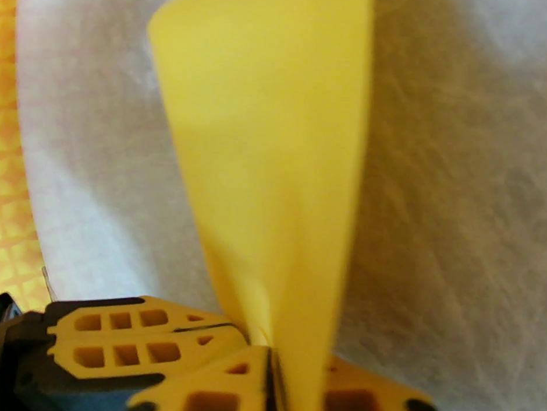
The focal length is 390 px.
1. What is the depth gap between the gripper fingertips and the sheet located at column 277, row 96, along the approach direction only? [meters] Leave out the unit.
0.032
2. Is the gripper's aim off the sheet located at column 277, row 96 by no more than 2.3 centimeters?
No.
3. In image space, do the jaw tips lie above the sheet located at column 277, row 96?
No.
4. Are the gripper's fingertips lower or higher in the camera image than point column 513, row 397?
Higher.
